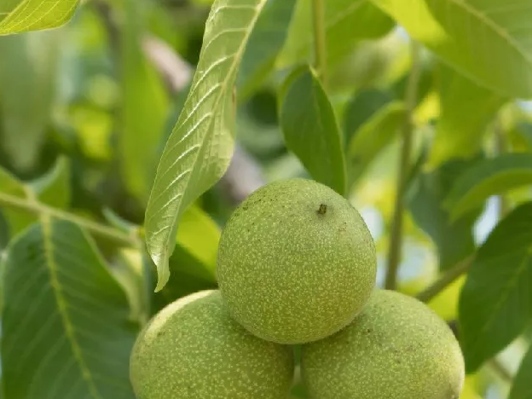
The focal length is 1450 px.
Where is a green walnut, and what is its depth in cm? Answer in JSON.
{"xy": [387, 375], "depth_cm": 39.6}
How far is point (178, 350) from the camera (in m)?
0.397
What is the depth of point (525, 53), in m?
0.433
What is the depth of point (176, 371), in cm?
39.5
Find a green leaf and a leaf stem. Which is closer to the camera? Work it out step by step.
Green leaf: at (66, 351), depth ≈ 45.7 cm
Leaf stem: at (403, 170), depth ≈ 53.9 cm
Comparison: 45.7 < 53.9
Closer: green leaf
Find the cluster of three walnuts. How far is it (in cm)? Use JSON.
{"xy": [309, 309], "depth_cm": 38.2}
